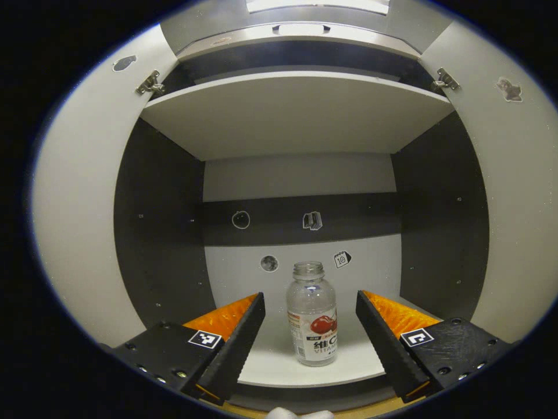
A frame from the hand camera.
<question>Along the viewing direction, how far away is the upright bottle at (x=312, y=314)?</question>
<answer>17.3 cm</answer>
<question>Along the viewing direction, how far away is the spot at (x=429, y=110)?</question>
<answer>18.3 cm</answer>
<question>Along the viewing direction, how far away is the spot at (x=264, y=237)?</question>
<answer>39.8 cm</answer>
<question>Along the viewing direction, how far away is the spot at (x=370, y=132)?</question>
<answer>29.7 cm</answer>
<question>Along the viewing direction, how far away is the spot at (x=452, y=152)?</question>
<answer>18.4 cm</answer>
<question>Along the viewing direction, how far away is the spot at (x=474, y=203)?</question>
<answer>14.9 cm</answer>
